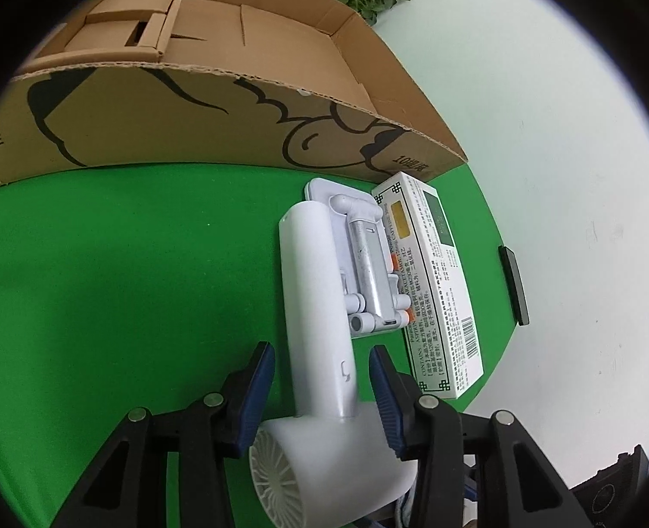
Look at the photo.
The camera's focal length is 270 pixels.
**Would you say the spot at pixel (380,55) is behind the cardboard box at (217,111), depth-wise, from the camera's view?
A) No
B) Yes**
B) Yes

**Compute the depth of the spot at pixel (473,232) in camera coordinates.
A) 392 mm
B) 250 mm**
A) 392 mm

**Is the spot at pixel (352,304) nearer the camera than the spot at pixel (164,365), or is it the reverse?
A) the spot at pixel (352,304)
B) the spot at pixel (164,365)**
B) the spot at pixel (164,365)

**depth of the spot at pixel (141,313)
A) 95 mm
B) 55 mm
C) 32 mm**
A) 95 mm

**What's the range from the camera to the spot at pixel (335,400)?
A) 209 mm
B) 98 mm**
B) 98 mm

